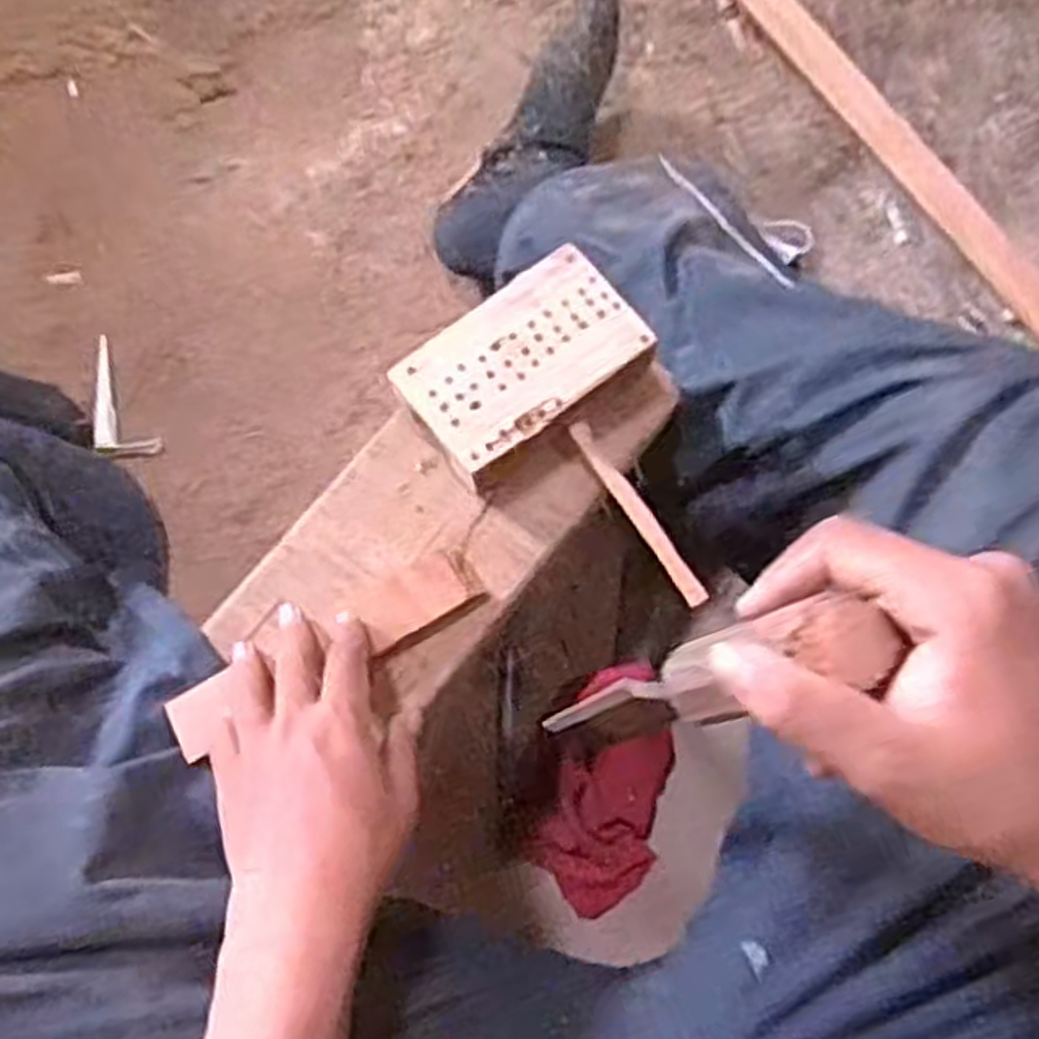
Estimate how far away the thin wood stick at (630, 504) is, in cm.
53.8
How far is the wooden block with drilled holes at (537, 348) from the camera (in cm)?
55.5
